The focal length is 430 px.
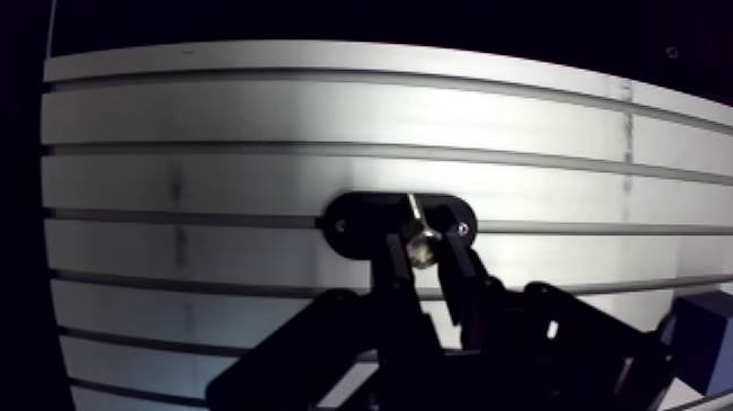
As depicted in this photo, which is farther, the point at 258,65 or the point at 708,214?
the point at 708,214

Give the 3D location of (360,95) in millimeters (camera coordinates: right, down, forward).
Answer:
(-4, -74, 282)

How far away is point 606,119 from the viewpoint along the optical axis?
0.982ft

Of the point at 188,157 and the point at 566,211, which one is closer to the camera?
the point at 188,157

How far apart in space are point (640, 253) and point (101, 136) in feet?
1.446

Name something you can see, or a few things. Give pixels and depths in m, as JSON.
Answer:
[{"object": "silvery bolt", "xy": [415, 221], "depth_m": 0.187}, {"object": "blue block", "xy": [704, 348], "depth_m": 0.279}, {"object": "black oval plate", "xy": [350, 223], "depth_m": 0.278}]

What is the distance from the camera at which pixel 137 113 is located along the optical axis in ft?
0.886

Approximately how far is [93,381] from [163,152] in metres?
0.207

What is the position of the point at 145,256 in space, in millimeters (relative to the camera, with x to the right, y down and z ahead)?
(-160, 37, 283)

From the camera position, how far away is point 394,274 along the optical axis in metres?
0.146

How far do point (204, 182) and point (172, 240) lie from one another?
4.8cm

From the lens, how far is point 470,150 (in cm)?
29.7

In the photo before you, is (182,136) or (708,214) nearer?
(182,136)

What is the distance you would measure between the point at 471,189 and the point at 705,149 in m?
0.251

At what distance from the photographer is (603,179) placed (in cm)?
30.4

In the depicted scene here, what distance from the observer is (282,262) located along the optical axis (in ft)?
0.956

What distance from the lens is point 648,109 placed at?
306mm

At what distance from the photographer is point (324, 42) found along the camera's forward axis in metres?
0.277
